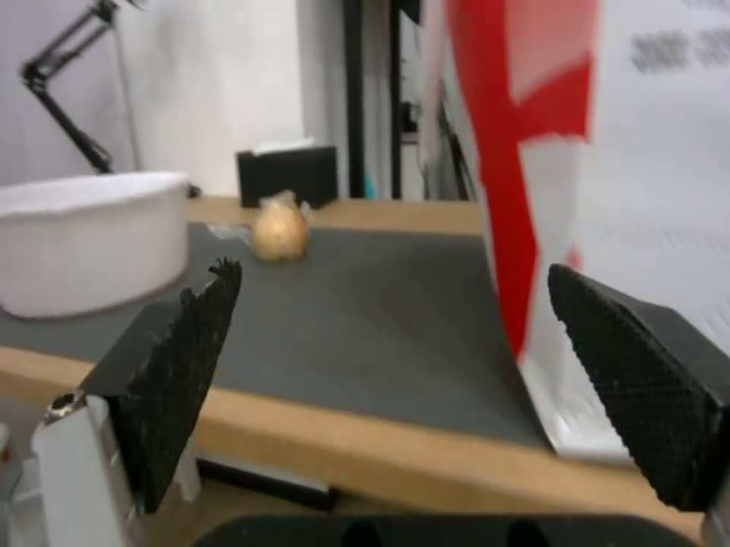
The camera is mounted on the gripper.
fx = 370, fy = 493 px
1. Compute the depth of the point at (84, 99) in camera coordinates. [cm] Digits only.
102.5
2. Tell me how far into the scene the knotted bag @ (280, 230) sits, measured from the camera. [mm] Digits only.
506
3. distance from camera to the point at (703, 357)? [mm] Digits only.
76
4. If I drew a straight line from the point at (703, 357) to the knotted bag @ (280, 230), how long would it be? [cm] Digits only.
47.2
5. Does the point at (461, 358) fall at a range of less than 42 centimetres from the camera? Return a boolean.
true
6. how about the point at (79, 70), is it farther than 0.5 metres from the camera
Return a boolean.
true
